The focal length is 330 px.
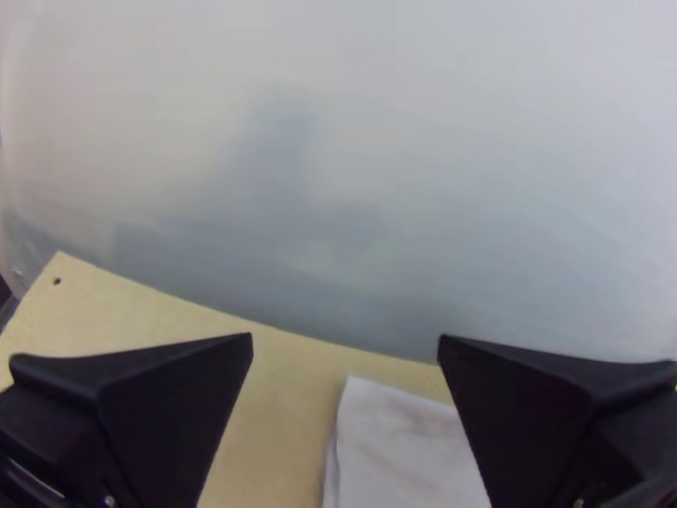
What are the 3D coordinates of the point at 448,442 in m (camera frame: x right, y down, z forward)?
(0.071, 0.122, 0.175)

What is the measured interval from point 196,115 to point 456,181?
232 millimetres

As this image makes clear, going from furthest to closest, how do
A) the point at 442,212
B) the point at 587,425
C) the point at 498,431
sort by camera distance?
the point at 442,212 → the point at 498,431 → the point at 587,425

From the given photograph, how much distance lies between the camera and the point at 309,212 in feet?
0.984

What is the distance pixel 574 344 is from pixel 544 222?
0.847 ft

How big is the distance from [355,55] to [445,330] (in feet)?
1.067

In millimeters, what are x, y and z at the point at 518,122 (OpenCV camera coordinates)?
(141, -104, 213)

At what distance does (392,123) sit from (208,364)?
0.217 meters

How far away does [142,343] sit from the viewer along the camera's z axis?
177 millimetres

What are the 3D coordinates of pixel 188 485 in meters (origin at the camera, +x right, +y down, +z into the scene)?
(-0.039, 0.059, 0.060)

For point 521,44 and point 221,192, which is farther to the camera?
point 221,192

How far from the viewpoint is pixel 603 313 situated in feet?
1.094

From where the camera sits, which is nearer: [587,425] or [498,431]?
[587,425]

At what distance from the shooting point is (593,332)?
1.182 feet

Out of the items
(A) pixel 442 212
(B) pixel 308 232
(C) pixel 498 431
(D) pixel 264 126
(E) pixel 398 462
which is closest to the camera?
(C) pixel 498 431

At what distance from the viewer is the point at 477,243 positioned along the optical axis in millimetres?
295

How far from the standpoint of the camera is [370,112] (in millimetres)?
231

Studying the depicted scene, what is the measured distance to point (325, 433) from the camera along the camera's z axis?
168mm

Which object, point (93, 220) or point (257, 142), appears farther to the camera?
point (93, 220)

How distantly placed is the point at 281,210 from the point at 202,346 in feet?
0.777

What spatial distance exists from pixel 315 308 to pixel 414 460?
0.241 metres

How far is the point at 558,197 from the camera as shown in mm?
246

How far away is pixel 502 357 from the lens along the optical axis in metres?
0.070
